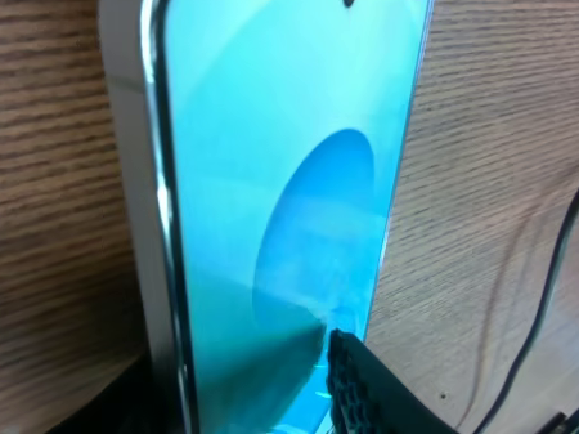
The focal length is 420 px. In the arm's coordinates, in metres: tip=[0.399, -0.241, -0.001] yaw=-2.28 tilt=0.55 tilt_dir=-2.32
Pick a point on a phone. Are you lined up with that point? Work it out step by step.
Phone: pixel (282, 49)
Spot straight below the gripper: (262, 351)
Error right in the image: about -0.001 m
Error up in the image: about 0.065 m
Image right, in the arm's axes = (cos(yaw), sin(yaw)) = (cos(-2.28), sin(-2.28)) = (-0.651, -0.759)
Image up, in the arm's axes = (-sin(yaw), cos(yaw)) = (0.759, -0.651)
Move = error right * image right + error up * image up = -0.001 * (-0.651, -0.759) + 0.065 * (0.759, -0.651) = (0.050, -0.042) m
Goal = tip + move = (0.399, -0.241) + (0.050, -0.042) = (0.449, -0.283) m
Length of the move = sqrt(0.050^2 + (-0.042)^2) = 0.065 m
Lined up (within 0.02 m)? 0.065 >= 0.02, so no
